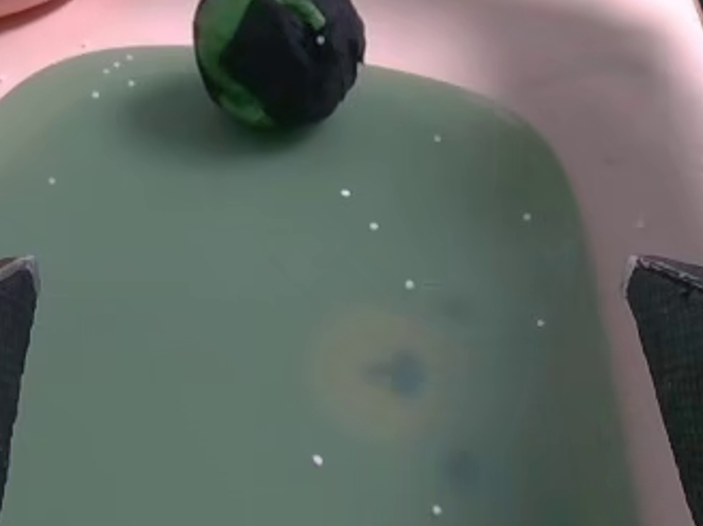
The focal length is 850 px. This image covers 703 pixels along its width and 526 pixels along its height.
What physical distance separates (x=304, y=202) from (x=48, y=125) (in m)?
0.10

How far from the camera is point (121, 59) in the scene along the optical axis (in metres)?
0.32

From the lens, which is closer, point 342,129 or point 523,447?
point 523,447

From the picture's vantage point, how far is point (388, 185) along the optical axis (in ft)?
0.92

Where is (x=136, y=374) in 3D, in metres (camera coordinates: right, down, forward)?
(-0.055, 0.029, 0.214)

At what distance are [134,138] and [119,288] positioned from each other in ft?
0.24

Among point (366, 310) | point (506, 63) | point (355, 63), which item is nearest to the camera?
point (366, 310)

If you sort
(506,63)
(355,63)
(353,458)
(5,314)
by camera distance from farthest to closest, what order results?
(506,63) → (355,63) → (353,458) → (5,314)

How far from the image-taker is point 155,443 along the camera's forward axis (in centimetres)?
20.0

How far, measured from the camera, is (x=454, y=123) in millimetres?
309

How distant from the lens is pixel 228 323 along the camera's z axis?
0.754ft

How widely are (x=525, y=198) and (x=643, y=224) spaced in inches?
1.47

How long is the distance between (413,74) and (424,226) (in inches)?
3.56

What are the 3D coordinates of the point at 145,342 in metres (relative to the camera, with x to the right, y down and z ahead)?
(-0.055, 0.021, 0.222)

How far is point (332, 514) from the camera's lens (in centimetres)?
19.3

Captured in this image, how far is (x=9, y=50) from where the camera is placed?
327 millimetres

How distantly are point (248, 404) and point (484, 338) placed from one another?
6.8 centimetres

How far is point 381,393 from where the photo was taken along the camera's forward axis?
219 mm

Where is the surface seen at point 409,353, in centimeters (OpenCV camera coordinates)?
(1.5, 2.4, 22.9)

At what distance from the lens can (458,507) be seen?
0.20 meters

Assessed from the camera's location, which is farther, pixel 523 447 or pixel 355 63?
pixel 355 63

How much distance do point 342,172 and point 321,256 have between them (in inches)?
1.60

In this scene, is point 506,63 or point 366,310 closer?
point 366,310
